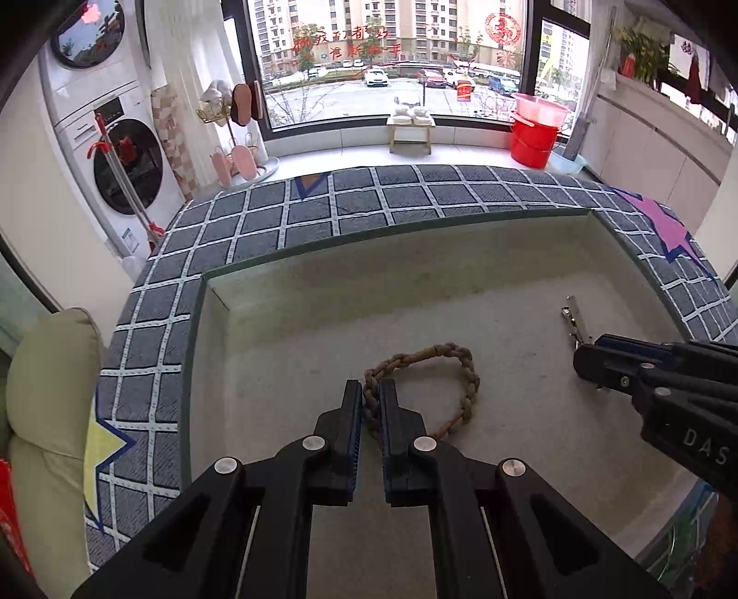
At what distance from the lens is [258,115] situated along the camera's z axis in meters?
1.193

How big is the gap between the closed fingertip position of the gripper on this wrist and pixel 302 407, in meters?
0.051

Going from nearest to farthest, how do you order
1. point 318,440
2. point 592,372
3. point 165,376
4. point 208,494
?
point 208,494, point 318,440, point 592,372, point 165,376

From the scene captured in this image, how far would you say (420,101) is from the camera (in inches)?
56.48

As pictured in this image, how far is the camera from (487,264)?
0.203 metres

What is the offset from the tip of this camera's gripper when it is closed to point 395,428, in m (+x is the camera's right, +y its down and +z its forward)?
(0.008, 0.002, -0.043)

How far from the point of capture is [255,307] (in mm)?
190

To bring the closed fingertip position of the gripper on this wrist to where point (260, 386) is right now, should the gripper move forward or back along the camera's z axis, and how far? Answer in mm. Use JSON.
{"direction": "forward", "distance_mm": 33}

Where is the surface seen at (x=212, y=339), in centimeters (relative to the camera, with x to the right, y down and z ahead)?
(-10.3, 1.6, 16.3)

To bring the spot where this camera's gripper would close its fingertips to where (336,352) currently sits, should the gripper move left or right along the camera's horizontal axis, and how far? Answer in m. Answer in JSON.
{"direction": "left", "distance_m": 0.022}

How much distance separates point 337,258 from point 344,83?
5.939ft

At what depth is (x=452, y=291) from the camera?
19.4 centimetres

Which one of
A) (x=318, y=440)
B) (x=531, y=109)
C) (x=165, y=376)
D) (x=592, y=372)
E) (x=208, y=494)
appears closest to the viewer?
(x=208, y=494)

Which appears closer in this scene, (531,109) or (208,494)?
(208,494)

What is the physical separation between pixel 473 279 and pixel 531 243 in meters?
0.064

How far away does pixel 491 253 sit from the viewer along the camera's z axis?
0.201 metres

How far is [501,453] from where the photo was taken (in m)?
0.133

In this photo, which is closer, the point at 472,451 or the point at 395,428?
the point at 395,428

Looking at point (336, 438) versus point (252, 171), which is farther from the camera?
point (252, 171)

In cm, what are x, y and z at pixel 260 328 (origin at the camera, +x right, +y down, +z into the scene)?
(-7.6, 0.9, 18.5)

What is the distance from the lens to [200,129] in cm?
115.0

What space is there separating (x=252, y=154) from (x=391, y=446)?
178.9cm

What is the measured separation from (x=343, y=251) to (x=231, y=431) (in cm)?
13.3

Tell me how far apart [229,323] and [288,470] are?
0.148 meters

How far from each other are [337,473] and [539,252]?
22.3 centimetres

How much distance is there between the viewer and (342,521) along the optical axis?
0.120 m

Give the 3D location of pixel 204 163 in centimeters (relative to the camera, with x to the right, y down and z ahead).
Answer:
(-100.7, -91.2, 131.4)
